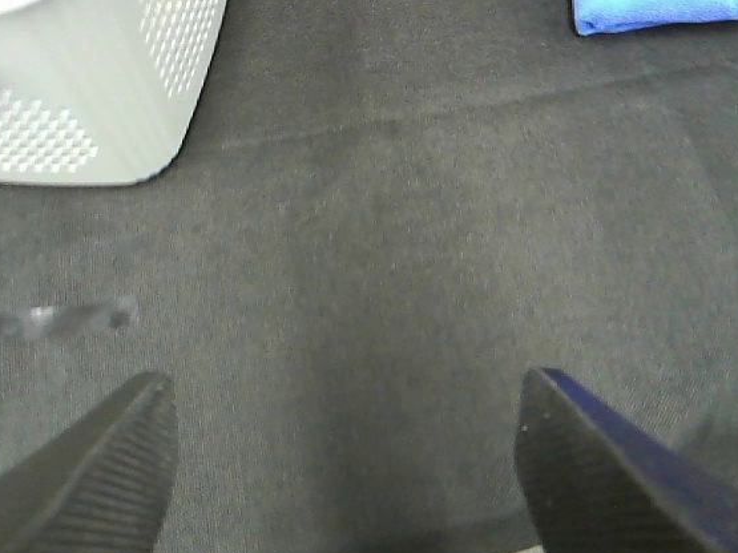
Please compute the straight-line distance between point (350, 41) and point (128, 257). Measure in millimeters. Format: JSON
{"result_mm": 225}
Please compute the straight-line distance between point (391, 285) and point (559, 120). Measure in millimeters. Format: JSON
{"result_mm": 172}
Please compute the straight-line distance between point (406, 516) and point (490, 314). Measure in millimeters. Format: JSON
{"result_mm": 129}
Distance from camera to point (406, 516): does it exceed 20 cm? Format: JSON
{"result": true}
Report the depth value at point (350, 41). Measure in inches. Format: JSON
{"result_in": 19.0}
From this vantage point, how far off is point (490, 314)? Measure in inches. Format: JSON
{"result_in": 16.3}
